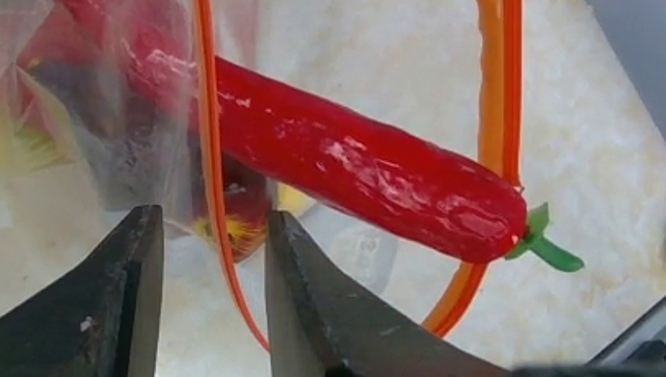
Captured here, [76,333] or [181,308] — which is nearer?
[76,333]

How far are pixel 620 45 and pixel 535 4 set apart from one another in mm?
148

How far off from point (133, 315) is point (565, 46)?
0.613 meters

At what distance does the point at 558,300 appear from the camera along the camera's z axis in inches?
21.74

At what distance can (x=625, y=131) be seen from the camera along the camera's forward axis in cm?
65.9

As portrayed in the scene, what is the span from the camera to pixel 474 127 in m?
0.555

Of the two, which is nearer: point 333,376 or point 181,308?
point 333,376

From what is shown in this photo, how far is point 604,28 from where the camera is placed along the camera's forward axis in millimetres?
750

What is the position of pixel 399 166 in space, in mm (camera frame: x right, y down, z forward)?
(16, -6, 189)

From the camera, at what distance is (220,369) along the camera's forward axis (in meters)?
0.387

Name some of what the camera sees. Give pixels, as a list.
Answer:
- orange zipper (204, 71)

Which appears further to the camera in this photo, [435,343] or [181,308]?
[181,308]

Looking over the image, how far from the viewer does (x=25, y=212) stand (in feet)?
1.136

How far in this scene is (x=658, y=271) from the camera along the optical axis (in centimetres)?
62.7

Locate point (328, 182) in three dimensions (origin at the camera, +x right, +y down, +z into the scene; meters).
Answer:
(-0.002, -0.002, 0.189)

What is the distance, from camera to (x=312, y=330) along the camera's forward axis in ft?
0.283

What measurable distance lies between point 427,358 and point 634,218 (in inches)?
23.54

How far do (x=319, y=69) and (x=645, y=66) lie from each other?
400 mm
